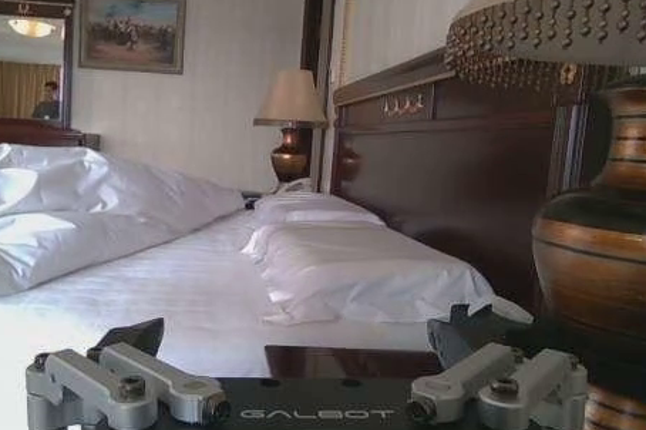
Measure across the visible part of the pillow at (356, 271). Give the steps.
Real size ≈ 47.8 cm
Edge pixels: (263, 274), (474, 269)
Size in the image = √((474 - 263)² + (274 - 269)²) = 211 px
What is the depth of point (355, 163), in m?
2.439
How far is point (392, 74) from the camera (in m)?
1.934
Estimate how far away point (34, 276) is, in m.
1.129
